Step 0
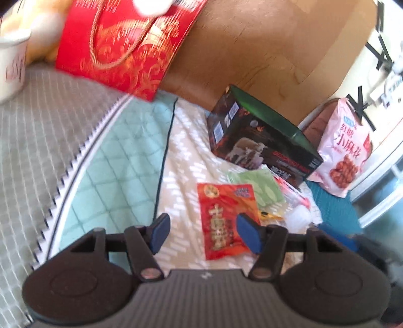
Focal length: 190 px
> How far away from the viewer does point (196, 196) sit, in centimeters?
About 20.4 cm.
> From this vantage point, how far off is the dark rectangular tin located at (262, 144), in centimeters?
I'd say 26.8 cm.
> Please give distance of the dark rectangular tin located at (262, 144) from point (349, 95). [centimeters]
38.5 cm or so.
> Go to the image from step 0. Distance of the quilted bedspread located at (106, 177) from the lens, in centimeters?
Close to 15.2 cm.
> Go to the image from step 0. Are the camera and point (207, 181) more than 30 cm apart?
nope
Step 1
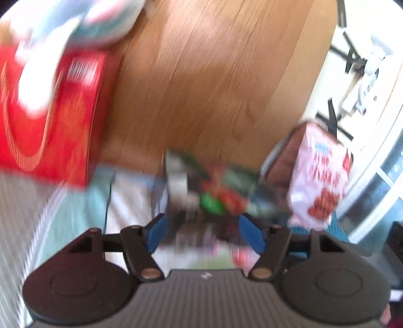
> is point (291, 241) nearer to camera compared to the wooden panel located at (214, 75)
yep
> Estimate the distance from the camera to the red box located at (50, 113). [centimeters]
16.1 cm.
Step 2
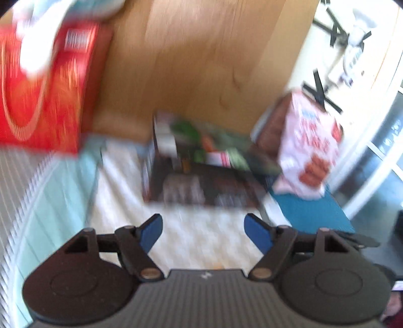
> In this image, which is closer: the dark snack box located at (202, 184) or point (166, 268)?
Point (166, 268).
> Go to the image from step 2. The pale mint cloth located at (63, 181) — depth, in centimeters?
About 19.0 cm from the camera.
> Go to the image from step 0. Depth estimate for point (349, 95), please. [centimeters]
Around 38.1 cm.
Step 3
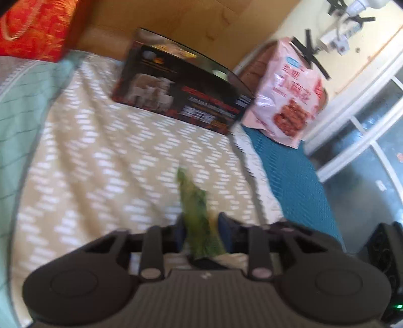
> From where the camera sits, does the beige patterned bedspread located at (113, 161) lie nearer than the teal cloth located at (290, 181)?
yep
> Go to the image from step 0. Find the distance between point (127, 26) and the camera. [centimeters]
19.3 cm from the camera.
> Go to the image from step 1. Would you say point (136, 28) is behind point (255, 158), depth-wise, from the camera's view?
nope
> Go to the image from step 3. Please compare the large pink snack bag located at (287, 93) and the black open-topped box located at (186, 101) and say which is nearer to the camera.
Going with the black open-topped box.
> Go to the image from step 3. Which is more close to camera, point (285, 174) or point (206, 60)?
Point (206, 60), I think.
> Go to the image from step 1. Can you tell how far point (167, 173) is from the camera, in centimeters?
23.5 cm from the camera.
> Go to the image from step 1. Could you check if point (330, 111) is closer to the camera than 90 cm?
yep
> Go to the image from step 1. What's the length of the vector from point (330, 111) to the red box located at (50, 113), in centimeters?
Roughly 56.4 cm in a straight line.
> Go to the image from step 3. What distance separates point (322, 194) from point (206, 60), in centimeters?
Somewhere around 44.5 cm.
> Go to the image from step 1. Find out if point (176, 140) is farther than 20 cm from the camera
yep
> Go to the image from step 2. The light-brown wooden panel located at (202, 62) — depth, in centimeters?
The light-brown wooden panel located at (202, 62) sits about 29.8 cm away.
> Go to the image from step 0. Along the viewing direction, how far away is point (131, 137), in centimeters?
The camera is 20.5 cm from point (131, 137).
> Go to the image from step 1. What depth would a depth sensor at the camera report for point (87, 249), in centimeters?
That's 7.5 cm.
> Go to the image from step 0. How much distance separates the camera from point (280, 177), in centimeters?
Roughly 29.7 cm from the viewpoint.
